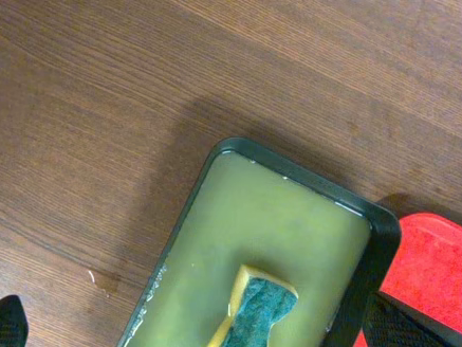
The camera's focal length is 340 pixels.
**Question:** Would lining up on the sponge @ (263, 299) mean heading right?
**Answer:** yes

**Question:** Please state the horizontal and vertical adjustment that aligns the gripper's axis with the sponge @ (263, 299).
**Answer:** 2.3 in right, 5.8 in down

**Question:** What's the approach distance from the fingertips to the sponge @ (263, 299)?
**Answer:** about 6.3 in

